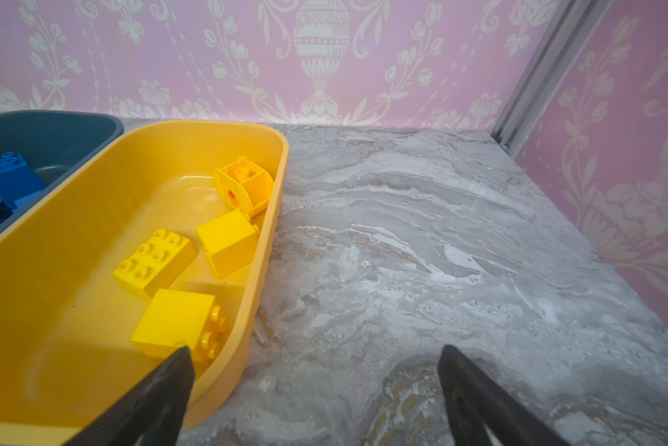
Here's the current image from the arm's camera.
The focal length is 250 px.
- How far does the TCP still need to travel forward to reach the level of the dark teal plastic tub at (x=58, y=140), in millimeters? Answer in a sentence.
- The dark teal plastic tub at (x=58, y=140) is 230 millimetres ahead.
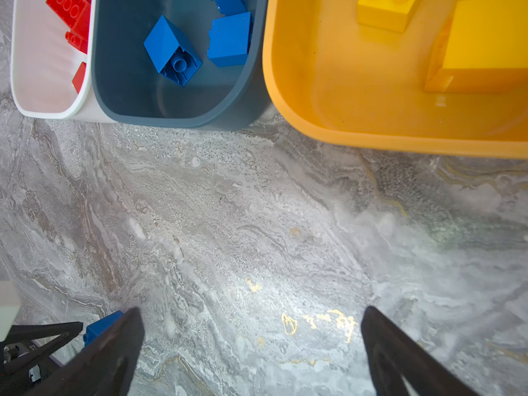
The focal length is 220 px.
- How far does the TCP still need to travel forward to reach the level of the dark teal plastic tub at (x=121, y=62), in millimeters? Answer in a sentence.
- The dark teal plastic tub at (x=121, y=62) is 183 millimetres ahead.
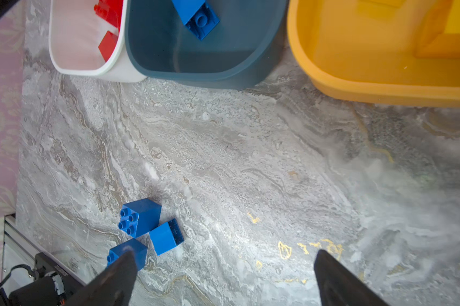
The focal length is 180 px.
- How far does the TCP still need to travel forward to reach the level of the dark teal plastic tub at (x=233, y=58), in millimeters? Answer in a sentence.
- The dark teal plastic tub at (x=233, y=58) is 169 millimetres ahead.
